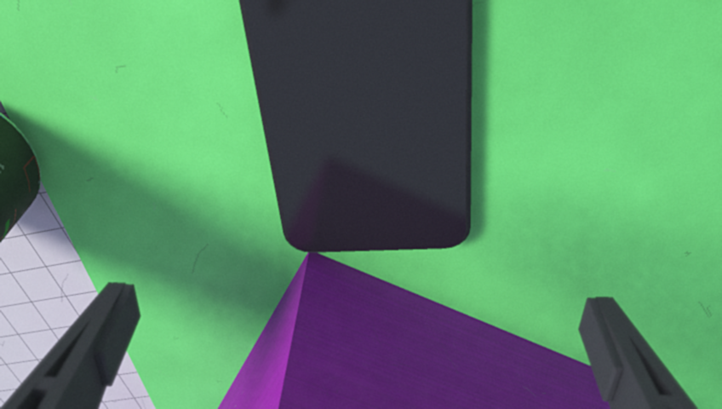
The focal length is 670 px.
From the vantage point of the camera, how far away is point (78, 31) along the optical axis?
0.22 metres

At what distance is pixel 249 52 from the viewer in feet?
0.69

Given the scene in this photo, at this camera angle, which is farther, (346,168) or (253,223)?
(253,223)

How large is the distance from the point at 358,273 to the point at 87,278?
114mm

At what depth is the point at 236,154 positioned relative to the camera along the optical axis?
240 millimetres

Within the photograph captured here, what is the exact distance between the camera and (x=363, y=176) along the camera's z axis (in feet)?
0.76

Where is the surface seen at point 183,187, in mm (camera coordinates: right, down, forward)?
(-66, -6, 249)

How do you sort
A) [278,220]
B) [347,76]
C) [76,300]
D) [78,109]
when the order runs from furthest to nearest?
[76,300], [278,220], [78,109], [347,76]

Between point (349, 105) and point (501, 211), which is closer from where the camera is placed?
point (349, 105)

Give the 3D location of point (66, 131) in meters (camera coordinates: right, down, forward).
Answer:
(-0.104, -0.026, 0.238)

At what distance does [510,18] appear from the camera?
0.675ft

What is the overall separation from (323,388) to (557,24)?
0.441ft

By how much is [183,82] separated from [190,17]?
0.02 m

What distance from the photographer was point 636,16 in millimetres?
203

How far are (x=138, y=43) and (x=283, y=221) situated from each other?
7.8cm

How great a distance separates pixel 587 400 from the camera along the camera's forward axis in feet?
0.89

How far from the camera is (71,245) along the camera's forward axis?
0.27 meters

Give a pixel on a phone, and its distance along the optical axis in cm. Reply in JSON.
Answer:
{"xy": [366, 119], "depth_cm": 21.9}
